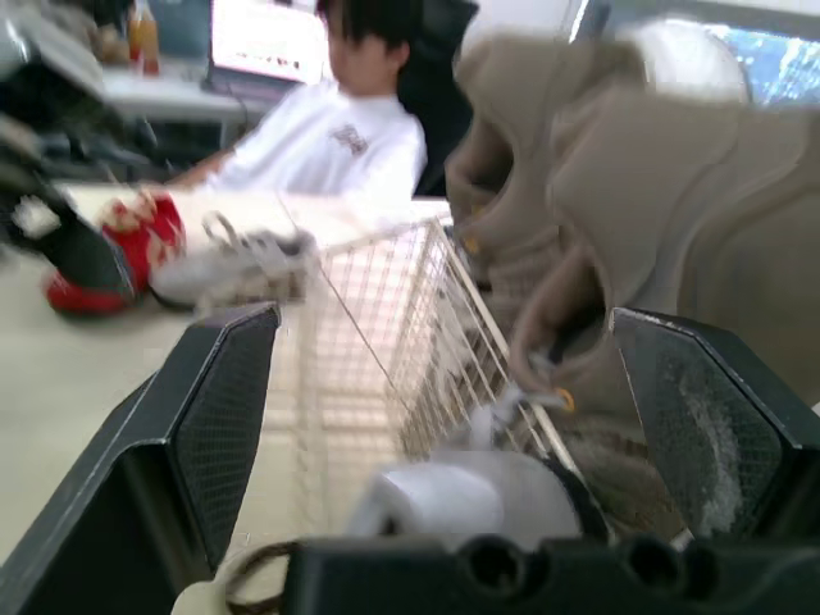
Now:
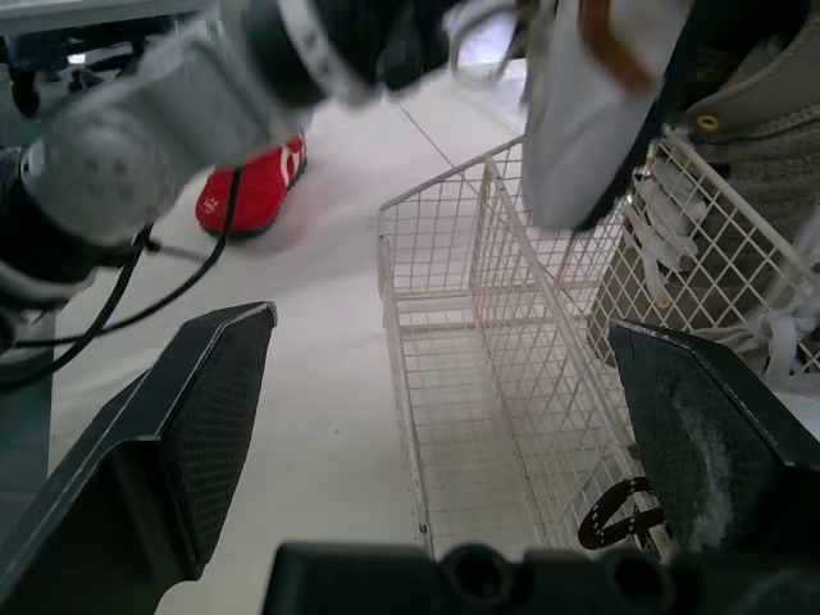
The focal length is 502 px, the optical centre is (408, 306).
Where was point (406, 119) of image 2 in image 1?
hidden
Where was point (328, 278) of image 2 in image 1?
hidden
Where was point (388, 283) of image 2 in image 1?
hidden
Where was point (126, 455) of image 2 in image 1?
on the gripper
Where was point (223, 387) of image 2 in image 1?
on the gripper
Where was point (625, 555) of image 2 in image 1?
on the gripper
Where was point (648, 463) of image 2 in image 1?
on the gripper
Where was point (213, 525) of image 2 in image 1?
on the gripper
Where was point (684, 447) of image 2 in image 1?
on the gripper
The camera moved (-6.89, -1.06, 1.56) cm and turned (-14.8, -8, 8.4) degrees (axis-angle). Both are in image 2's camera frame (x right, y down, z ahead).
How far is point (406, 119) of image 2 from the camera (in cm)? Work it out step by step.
Same point in image 1: hidden, so can't triangulate
Depth ≈ 61.7 cm
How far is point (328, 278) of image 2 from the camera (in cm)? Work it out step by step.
Same point in image 1: hidden, so can't triangulate
Depth ≈ 41.1 cm
